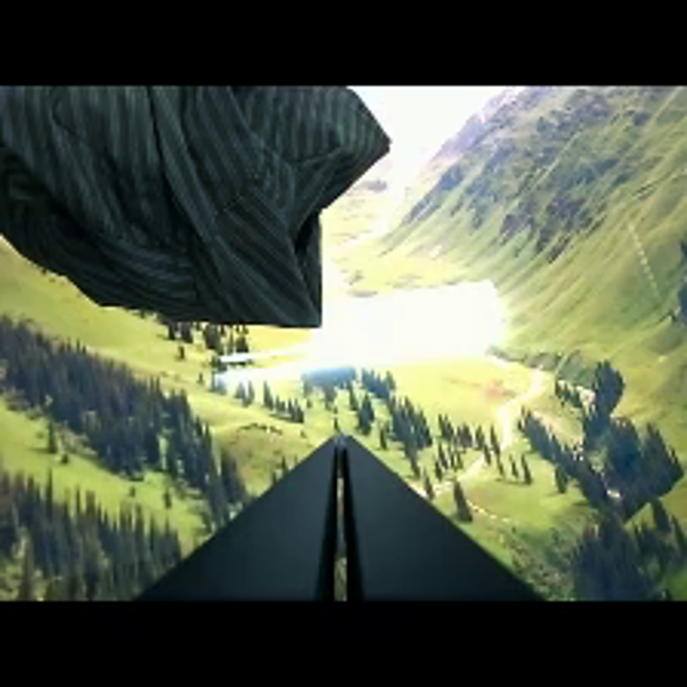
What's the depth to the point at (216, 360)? 54.0 centimetres
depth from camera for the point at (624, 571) 51.2 centimetres
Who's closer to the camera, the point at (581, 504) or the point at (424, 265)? The point at (581, 504)
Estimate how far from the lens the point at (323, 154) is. 52.6 centimetres
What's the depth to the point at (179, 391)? 52.4 centimetres
